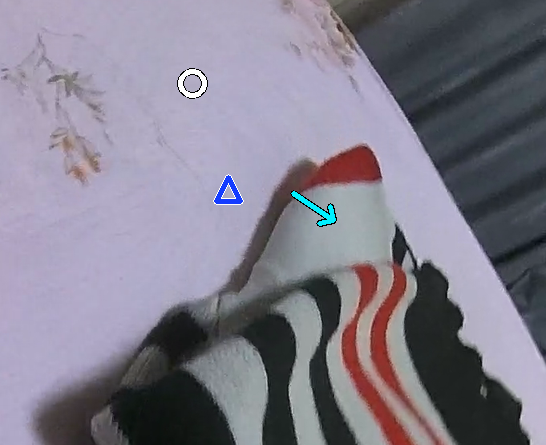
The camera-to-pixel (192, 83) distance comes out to 263 mm.
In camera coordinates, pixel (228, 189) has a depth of 238 mm.
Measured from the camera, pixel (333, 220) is 237 mm away.
